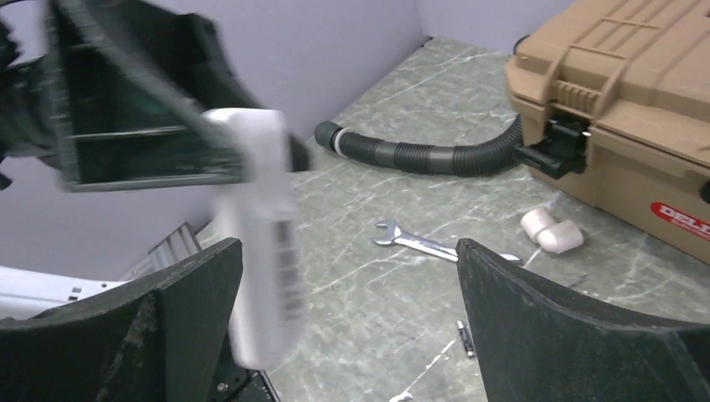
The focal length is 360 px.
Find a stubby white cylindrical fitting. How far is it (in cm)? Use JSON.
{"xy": [560, 238], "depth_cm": 43.4}
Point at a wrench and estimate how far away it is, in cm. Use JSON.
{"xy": [398, 236], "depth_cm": 54.9}
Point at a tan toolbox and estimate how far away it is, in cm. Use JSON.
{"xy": [607, 73], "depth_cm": 32.1}
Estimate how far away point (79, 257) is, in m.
0.67
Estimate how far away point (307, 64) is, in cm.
75.0
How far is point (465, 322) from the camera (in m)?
0.45
